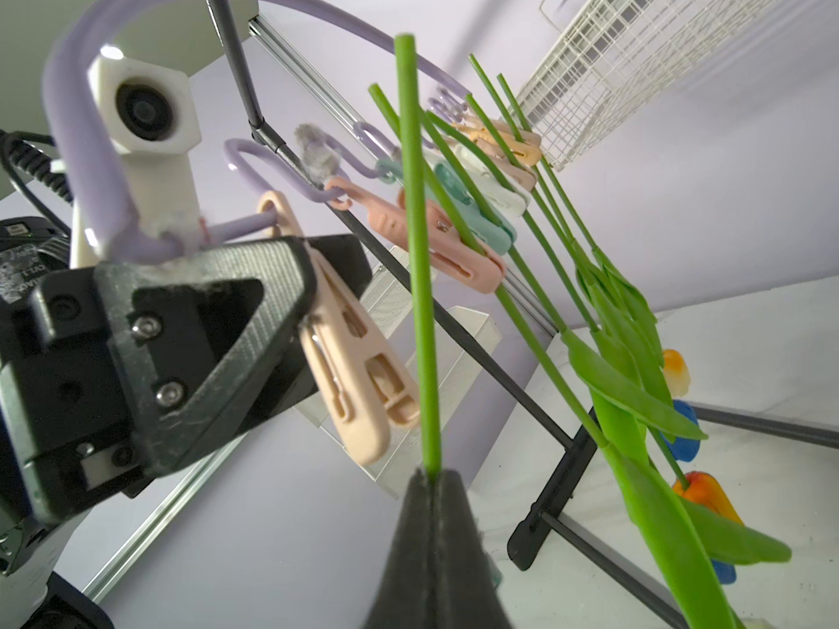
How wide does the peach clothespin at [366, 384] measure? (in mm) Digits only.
20

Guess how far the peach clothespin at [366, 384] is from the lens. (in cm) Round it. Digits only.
10

